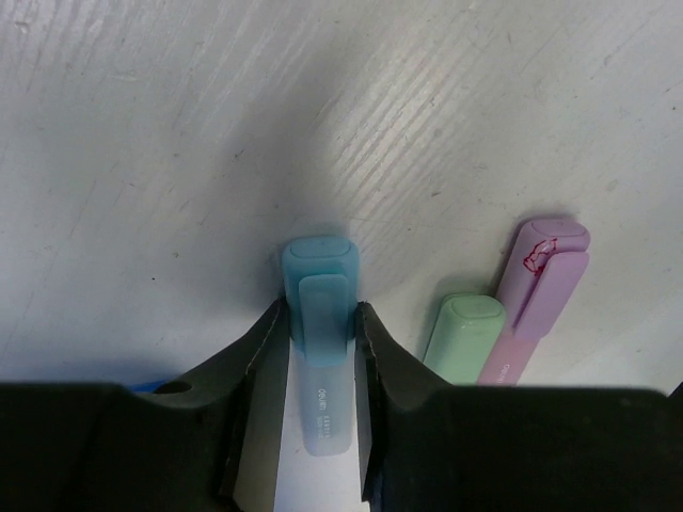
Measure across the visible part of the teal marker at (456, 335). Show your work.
Physical span ~ 2.3 cm
Opposite edges: (435, 328), (492, 347)
Span in pixels = sqrt((492 - 435)**2 + (347 - 328)**2) = 60 px
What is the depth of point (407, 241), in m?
0.139
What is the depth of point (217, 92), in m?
0.101
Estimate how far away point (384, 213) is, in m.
0.131
